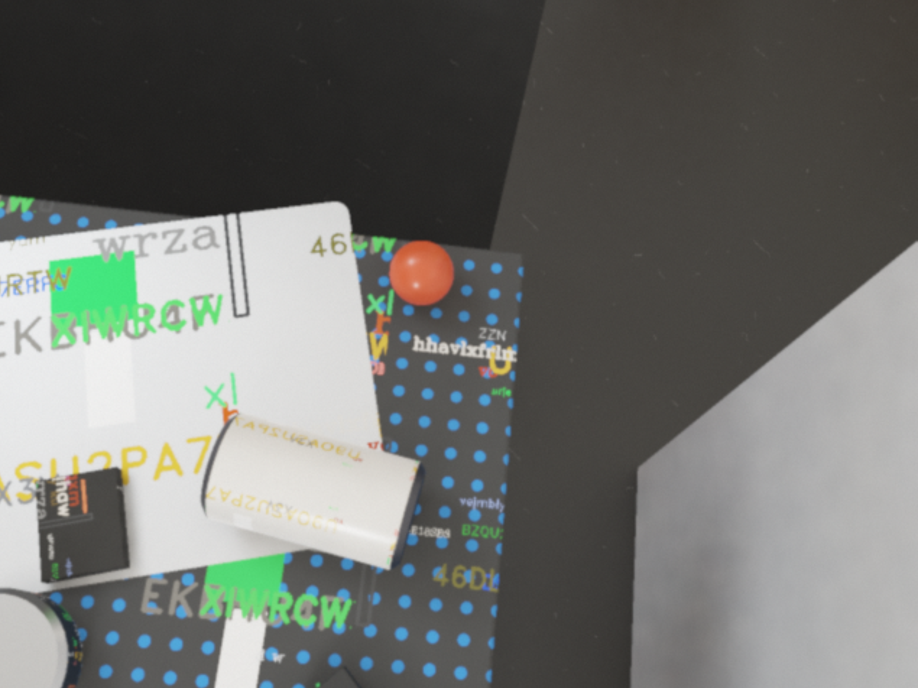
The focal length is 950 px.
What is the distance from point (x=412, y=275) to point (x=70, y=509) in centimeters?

25.7

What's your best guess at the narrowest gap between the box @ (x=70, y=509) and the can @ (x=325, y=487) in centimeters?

5.5

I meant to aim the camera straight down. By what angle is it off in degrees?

19

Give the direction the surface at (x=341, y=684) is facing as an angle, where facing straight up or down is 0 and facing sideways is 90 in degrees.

0

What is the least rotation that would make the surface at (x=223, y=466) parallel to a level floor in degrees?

10

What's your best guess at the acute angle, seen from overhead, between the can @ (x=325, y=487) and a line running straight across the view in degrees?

15

